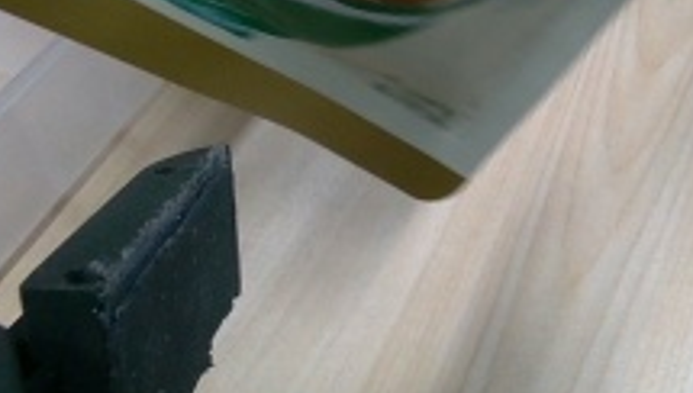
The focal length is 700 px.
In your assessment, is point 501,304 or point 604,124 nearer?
point 501,304

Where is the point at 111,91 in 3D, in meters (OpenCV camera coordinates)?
(-0.061, -0.028, 0.190)

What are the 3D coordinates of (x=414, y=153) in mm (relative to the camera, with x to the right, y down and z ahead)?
(15, -10, 154)

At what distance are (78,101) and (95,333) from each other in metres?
0.124

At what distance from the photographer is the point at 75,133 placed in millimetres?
186

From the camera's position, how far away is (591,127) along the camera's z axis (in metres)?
0.207

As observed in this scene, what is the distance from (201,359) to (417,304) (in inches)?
3.97

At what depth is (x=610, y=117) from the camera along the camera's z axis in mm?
209

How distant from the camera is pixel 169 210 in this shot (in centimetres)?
8.1

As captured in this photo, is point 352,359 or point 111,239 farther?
point 352,359

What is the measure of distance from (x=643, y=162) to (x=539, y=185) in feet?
0.110

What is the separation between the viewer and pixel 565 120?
20.9cm

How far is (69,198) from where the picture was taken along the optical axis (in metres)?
0.202

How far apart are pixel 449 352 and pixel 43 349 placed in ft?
0.400

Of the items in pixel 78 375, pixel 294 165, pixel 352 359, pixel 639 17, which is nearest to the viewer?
pixel 78 375

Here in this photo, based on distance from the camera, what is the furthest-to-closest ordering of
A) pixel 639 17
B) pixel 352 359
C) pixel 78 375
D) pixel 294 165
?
pixel 639 17 → pixel 294 165 → pixel 352 359 → pixel 78 375

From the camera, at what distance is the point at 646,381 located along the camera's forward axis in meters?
0.169

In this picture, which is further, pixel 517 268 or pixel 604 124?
pixel 604 124

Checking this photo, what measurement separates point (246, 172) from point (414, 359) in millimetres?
72

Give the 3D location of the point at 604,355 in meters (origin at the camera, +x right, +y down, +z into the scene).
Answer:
(0.065, 0.040, 0.173)

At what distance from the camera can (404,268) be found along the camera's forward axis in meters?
0.187

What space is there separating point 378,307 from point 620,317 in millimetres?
63

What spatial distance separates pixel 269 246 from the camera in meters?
0.192
